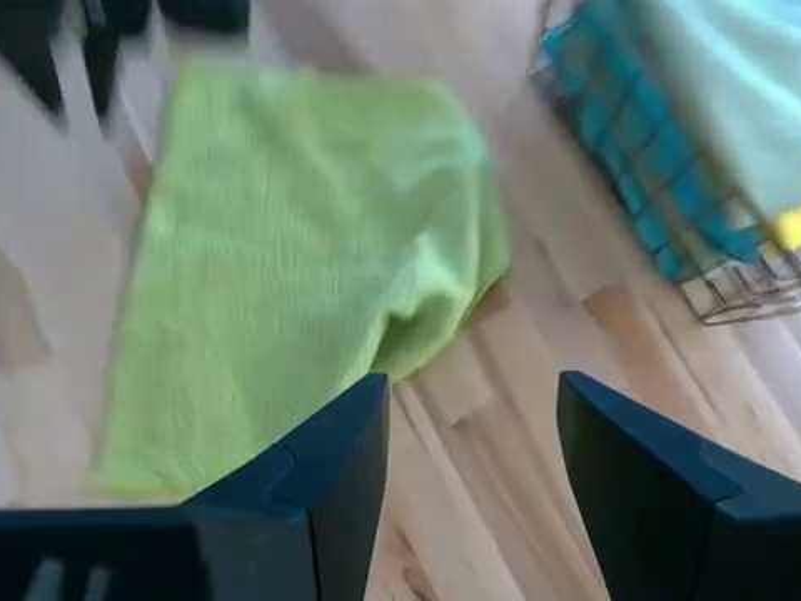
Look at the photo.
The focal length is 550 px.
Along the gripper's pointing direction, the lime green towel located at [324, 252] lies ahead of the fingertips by 26 centimetres.
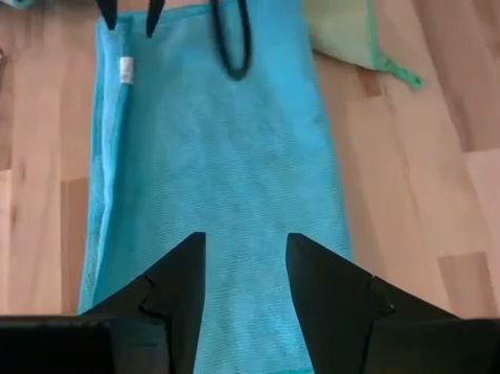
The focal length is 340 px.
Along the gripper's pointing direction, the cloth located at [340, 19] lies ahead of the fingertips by 22 centimetres.
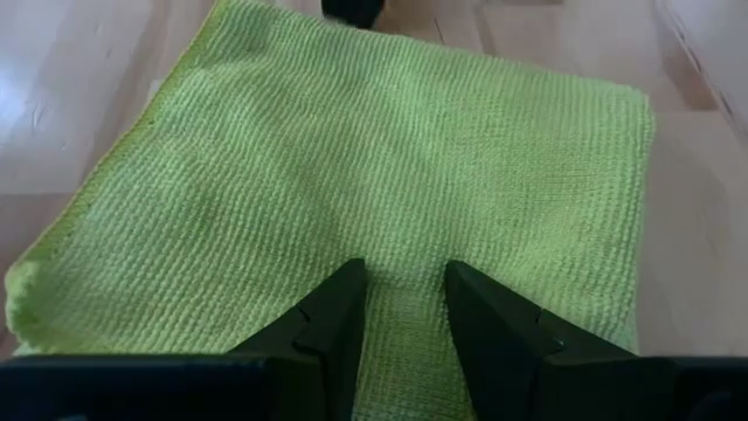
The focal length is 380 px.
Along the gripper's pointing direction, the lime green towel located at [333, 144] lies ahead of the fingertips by 2 centimetres.
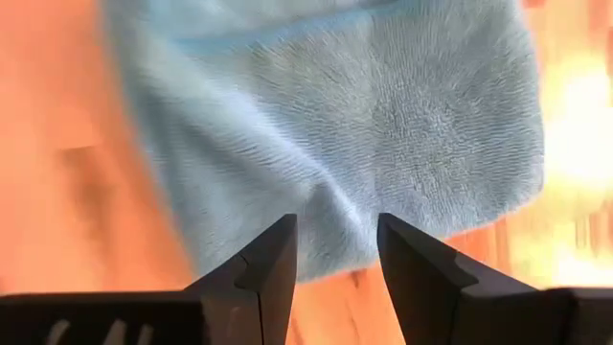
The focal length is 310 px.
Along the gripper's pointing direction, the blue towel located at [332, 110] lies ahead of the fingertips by 7 centimetres.
